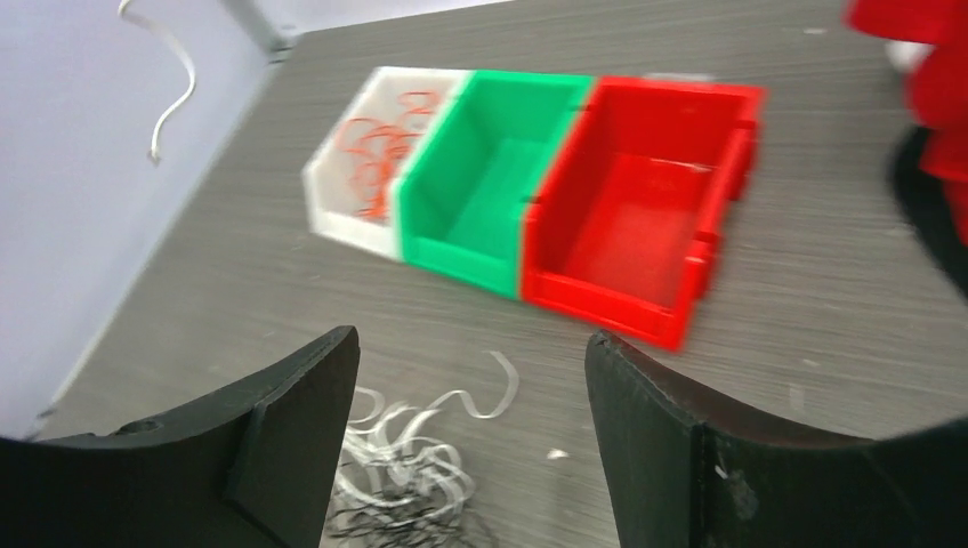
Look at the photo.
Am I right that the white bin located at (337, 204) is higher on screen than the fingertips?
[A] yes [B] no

[A] yes

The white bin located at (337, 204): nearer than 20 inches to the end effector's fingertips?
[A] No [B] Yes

[B] Yes

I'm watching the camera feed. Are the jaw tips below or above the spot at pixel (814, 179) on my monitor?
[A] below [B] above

[A] below

